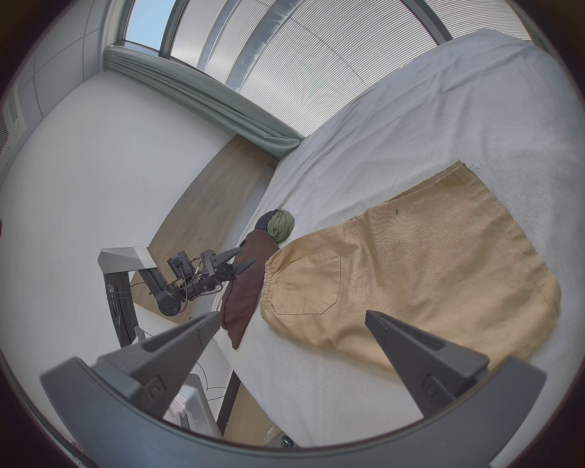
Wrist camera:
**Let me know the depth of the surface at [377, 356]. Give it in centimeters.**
~13.4 cm

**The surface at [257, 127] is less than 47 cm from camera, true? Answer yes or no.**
No

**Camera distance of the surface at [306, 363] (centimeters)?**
~22.3 cm

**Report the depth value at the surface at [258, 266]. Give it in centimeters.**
~50.7 cm

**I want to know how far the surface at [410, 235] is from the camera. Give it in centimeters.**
~19.7 cm

